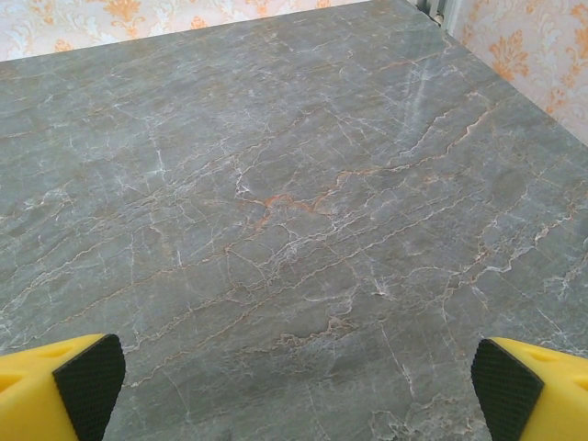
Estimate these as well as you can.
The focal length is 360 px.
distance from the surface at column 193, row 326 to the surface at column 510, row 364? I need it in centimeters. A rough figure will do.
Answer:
13 cm
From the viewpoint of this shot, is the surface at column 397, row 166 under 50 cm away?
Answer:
yes
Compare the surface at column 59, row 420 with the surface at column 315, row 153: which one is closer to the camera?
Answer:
the surface at column 59, row 420
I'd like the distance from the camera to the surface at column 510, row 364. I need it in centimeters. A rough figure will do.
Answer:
8 cm
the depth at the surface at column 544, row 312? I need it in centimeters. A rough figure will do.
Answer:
16 cm
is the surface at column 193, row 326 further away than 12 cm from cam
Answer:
yes
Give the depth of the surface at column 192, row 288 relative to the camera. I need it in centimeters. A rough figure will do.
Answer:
18 cm
